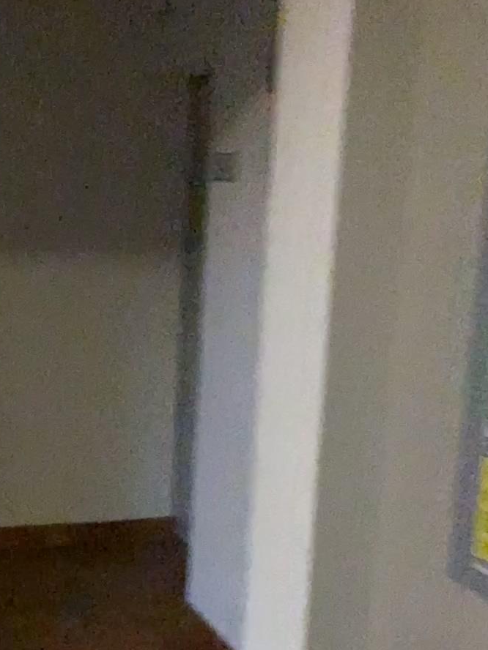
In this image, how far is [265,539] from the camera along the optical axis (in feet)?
10.1

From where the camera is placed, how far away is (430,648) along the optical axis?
2.70 metres

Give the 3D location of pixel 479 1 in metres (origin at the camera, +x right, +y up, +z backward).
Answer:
(0.49, 0.68, -2.56)

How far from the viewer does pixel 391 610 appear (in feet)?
9.31

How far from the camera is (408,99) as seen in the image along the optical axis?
2769 mm

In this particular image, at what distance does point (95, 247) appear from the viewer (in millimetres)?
4952

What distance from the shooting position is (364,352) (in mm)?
2812

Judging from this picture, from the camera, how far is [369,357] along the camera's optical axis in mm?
2817

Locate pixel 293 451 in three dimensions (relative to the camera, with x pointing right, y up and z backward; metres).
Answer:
(0.12, -0.31, -2.89)

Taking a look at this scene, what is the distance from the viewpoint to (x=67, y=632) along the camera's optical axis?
4.06 m

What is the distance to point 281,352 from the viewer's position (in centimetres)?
295

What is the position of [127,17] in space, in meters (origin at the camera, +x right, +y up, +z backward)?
(-0.47, 1.24, -4.84)
